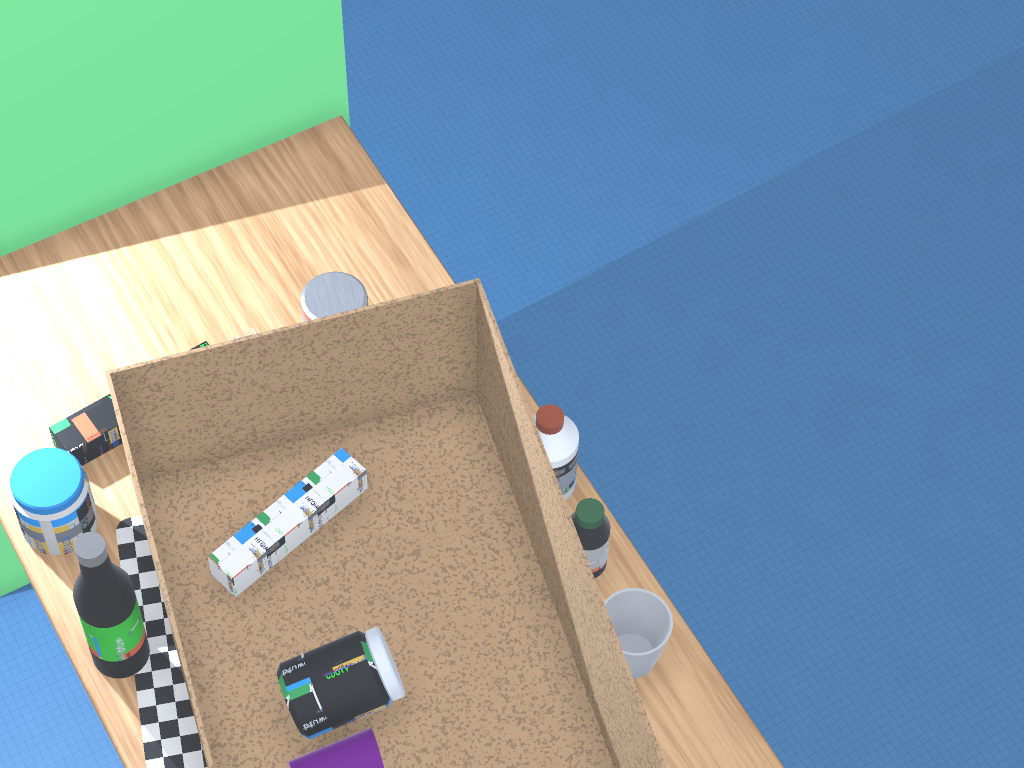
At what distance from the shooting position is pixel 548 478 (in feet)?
7.303

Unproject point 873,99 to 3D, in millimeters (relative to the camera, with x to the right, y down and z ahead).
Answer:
(605, -476, 3725)

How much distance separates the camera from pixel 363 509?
243.6 cm

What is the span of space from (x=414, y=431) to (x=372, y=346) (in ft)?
0.504

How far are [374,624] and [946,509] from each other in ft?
4.011

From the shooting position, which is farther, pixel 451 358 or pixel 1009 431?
pixel 1009 431

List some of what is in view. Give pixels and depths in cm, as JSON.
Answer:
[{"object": "bottle", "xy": [593, 533], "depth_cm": 232.5}]

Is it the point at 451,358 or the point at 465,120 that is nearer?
the point at 451,358

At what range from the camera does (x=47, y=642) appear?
10.332 ft

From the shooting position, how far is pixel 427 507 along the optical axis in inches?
96.02

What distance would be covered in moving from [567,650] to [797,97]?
5.346 ft

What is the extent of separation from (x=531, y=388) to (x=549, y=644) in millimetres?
1082

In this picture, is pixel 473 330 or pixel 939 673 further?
pixel 939 673

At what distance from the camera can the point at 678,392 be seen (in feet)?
11.147

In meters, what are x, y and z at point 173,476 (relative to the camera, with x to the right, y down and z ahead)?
(-0.373, 0.102, 2.455)

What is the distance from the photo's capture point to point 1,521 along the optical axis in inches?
95.53

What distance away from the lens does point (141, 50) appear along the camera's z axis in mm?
2475

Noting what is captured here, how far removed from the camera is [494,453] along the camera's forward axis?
2.478 metres
